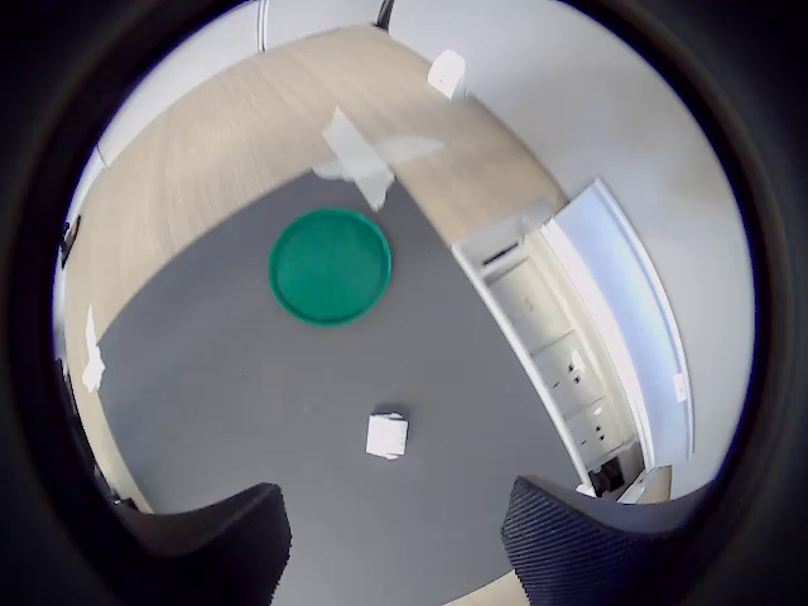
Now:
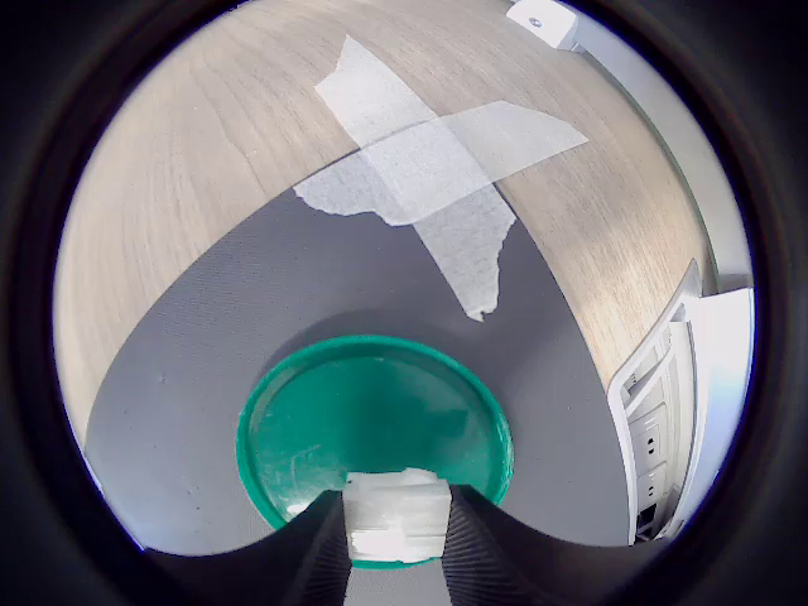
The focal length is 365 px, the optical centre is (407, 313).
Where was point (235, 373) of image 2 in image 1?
[278, 228]
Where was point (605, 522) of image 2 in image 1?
[491, 358]
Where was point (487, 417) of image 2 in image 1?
[380, 243]
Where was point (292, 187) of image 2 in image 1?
[311, 169]
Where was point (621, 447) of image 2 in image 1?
[476, 287]
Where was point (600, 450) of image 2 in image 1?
[455, 282]
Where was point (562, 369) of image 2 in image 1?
[418, 232]
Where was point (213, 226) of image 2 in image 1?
[277, 180]
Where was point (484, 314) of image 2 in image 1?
[378, 208]
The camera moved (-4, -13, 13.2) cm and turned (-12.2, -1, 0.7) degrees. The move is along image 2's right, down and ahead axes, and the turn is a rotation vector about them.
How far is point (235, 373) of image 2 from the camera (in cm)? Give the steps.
In image 1: (278, 228)
Lens distortion: too large to triangulate
Estimated depth: about 9.5 cm
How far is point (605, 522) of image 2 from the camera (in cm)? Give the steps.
In image 1: (491, 358)
Lens distortion: too large to triangulate
Estimated depth: about 11.2 cm
